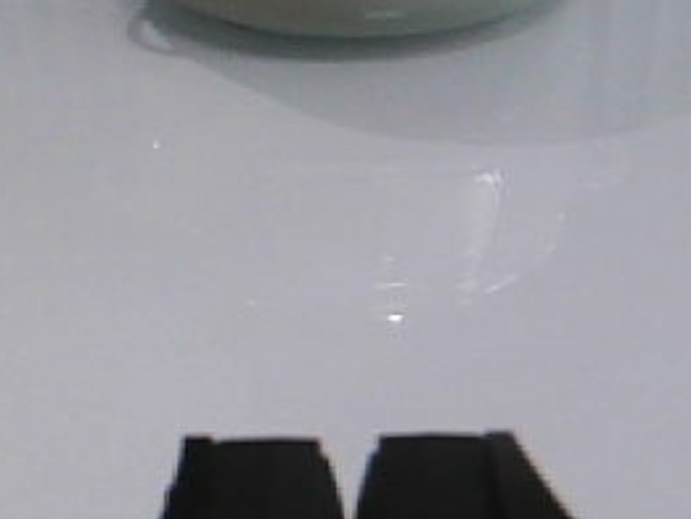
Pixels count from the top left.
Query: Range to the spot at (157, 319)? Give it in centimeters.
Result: approx. 42.7 centimeters
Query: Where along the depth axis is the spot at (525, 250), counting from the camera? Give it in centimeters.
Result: approx. 46.1 centimeters
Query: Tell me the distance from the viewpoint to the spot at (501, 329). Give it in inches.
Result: approx. 16.6 inches
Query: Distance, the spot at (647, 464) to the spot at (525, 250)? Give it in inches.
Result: approx. 4.5 inches
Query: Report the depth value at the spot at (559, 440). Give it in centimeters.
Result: approx. 37.4 centimeters
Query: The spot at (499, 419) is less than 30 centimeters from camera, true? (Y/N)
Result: N
